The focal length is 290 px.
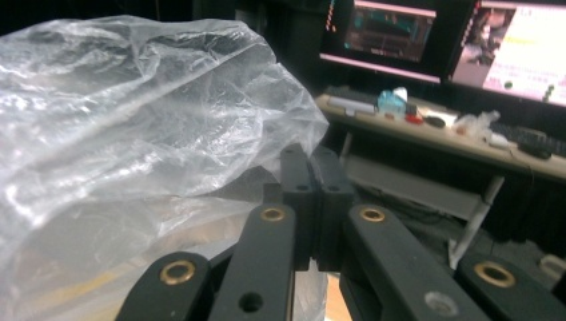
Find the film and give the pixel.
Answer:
[134,100]

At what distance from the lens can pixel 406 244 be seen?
2.42 inches

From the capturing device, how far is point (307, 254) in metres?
0.083

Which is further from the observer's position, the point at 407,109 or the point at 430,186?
the point at 430,186

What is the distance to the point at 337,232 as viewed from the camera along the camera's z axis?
0.079 m

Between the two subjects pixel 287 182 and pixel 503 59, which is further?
pixel 503 59

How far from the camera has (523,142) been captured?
106.1 centimetres

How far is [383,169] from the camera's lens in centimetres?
160.9

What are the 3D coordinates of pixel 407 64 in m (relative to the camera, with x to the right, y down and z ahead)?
(0.590, -0.448, 1.361)

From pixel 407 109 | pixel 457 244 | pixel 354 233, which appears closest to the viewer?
pixel 354 233

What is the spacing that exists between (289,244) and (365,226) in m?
0.019

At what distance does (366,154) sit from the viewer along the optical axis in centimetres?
161.5

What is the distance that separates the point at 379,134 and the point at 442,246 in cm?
104.9

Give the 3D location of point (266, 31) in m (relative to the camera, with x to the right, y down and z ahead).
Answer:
(-0.106, -0.841, 1.892)

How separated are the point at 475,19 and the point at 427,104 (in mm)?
402

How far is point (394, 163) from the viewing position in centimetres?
158.4

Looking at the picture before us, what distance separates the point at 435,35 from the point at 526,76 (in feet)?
1.280

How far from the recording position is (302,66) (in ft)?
6.174
